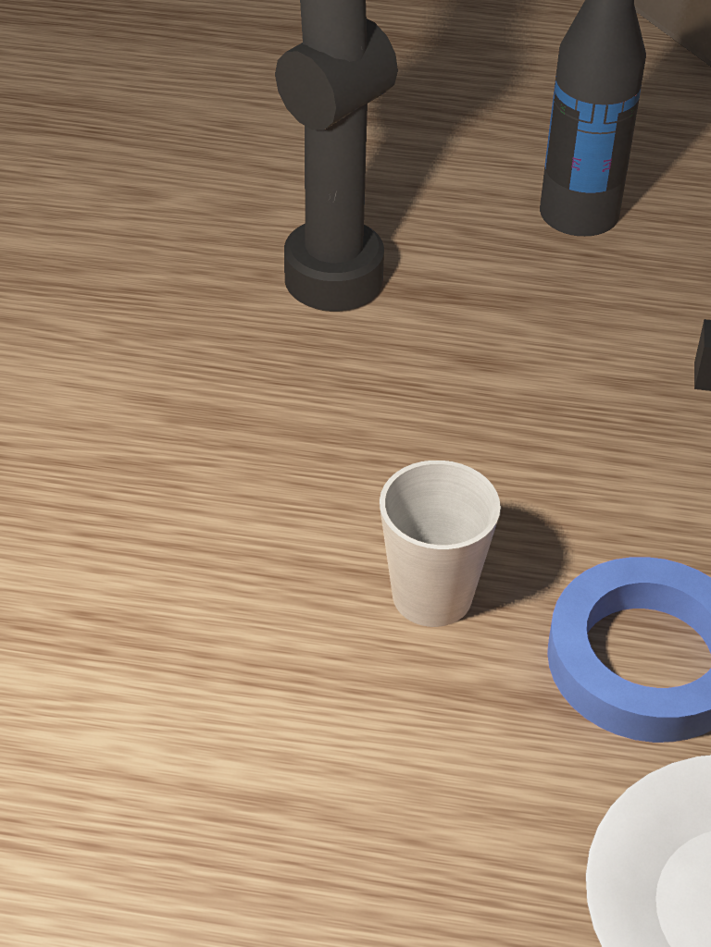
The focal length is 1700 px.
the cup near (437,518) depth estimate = 39.6 in
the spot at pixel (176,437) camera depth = 43.5 in
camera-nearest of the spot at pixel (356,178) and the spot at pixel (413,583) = The spot at pixel (413,583)
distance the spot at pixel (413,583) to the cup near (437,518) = 2.1 in
